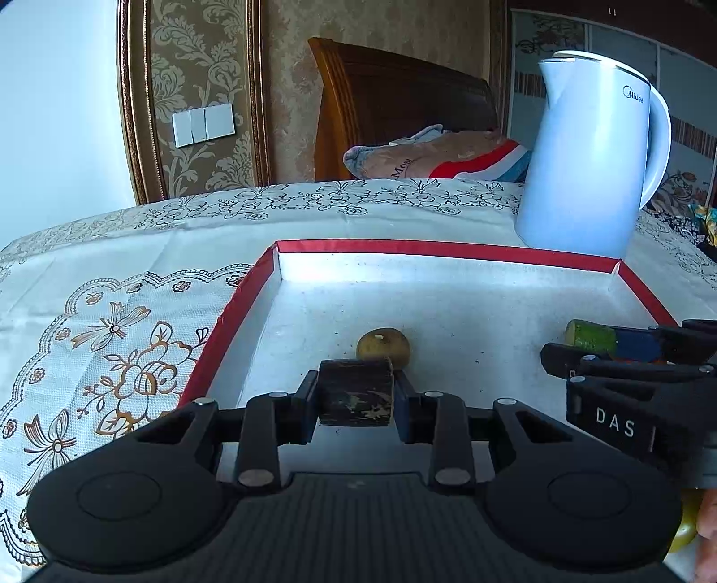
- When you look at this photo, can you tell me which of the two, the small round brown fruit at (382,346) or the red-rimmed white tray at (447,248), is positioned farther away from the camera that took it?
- the red-rimmed white tray
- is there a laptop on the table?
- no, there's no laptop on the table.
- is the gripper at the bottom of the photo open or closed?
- closed around a dark object
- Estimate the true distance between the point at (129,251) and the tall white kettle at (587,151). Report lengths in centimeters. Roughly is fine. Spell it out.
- fifty-one centimetres
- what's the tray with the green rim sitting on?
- the rim is red, and it's on a patterned white tablecloth
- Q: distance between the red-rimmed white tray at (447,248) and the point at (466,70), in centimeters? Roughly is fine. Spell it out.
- two hundred twenty-five centimetres
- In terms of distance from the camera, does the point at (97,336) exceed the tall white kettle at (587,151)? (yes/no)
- no
